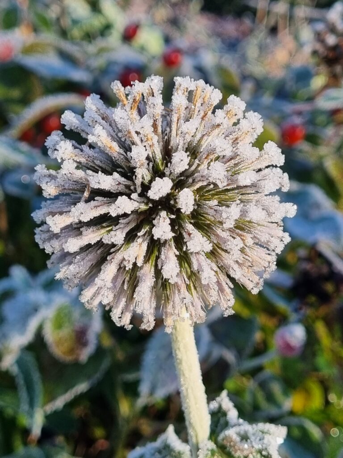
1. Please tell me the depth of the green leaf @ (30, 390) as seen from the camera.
about 204 mm
